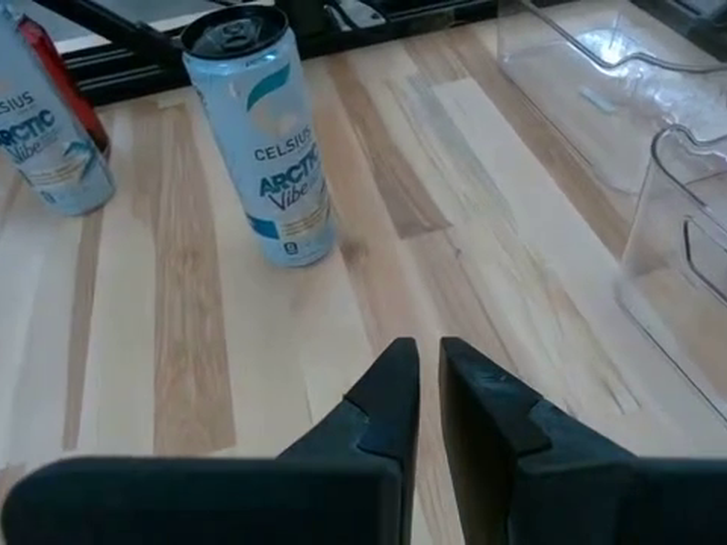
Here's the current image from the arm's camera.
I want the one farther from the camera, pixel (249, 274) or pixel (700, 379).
pixel (249, 274)
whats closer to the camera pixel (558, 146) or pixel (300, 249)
pixel (300, 249)
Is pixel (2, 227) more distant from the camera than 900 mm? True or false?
false
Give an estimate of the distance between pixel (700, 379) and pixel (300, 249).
252 mm
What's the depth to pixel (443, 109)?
453 mm
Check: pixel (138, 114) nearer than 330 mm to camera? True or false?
false
